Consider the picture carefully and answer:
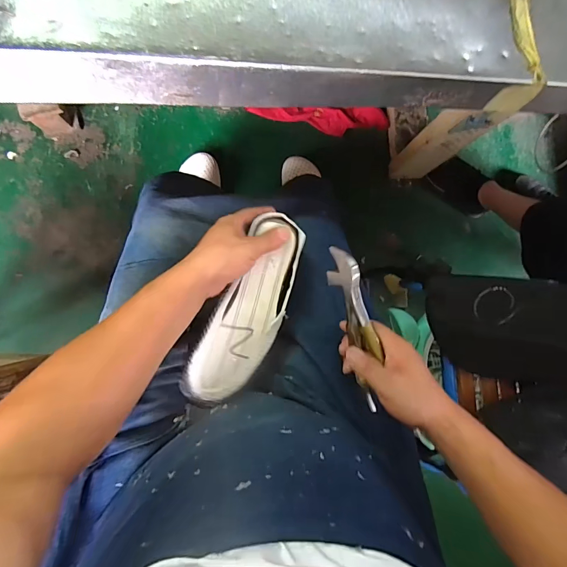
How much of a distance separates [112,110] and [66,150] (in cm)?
16.7

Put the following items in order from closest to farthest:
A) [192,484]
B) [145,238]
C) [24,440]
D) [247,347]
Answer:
[24,440] → [192,484] → [247,347] → [145,238]

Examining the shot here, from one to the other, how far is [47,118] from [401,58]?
93.5cm

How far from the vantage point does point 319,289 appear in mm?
497

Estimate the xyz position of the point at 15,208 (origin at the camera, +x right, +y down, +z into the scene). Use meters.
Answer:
(-0.699, -0.202, 0.973)

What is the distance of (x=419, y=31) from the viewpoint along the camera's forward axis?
1.142ft

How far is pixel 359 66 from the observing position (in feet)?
1.12

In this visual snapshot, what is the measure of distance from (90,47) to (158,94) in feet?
0.22

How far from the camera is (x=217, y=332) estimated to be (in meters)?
0.43

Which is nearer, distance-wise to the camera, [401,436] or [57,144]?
[401,436]

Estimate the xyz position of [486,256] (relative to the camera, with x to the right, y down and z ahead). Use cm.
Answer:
(60.3, -8.5, 105.8)

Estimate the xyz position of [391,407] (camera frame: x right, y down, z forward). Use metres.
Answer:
(0.110, 0.121, 0.376)

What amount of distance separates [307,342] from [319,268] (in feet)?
0.33

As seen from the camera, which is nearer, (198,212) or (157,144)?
(198,212)

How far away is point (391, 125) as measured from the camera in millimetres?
983

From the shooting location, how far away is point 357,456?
1.214ft

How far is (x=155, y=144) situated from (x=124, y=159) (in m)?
0.09

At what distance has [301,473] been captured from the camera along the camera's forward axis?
32.1cm

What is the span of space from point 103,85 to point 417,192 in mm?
905

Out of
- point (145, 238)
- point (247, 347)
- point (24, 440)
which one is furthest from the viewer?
point (145, 238)

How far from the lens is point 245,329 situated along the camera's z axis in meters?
0.43

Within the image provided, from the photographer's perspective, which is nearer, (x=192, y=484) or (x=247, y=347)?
(x=192, y=484)

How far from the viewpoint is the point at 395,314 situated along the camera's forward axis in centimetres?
67.0
